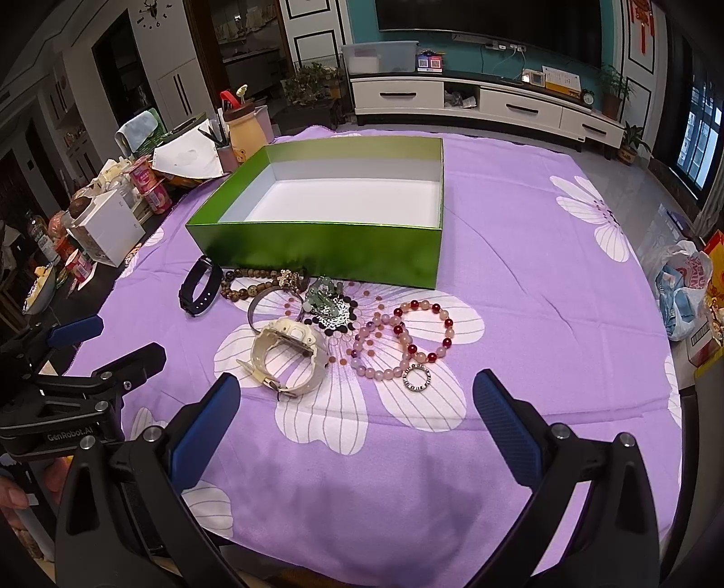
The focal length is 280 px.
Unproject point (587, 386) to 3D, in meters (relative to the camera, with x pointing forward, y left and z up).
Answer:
(0.175, -0.205, -0.082)

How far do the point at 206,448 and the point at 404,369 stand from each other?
16.9 centimetres

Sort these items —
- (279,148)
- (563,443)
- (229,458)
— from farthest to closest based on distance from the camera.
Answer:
(279,148) → (229,458) → (563,443)

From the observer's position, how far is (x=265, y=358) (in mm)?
241

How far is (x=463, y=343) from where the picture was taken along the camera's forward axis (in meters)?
0.225

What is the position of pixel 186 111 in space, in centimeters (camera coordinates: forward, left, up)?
(198.0, 175.3, 187.6)

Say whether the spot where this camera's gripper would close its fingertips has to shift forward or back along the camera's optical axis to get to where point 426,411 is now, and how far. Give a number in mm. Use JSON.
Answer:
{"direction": "forward", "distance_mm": 65}

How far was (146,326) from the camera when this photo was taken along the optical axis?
281 millimetres

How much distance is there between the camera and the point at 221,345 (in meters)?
0.255

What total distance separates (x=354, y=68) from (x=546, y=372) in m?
1.949

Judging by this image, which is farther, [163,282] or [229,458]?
[163,282]

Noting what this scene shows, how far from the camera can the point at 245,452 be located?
0.613ft

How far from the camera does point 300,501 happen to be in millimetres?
161

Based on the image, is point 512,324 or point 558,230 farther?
point 558,230

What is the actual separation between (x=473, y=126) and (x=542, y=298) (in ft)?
6.009

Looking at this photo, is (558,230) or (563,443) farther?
(558,230)

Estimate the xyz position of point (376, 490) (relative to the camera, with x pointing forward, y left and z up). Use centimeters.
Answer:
(16.2, -1.3, -14.0)

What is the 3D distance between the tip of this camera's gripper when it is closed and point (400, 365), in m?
0.099

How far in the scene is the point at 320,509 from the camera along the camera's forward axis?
156 mm

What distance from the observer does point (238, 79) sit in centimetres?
220.2

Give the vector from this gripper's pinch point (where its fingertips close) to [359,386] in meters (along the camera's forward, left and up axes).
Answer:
(0.086, 0.000, -0.038)

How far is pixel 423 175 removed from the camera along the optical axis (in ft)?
1.219

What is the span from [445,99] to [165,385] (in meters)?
2.004

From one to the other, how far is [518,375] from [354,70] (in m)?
1.944

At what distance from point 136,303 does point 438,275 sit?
0.407 m

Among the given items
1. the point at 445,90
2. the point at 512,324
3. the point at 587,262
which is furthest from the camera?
the point at 445,90

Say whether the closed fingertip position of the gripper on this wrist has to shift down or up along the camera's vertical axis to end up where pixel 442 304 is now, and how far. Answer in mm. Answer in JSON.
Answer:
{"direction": "up", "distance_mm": 27}
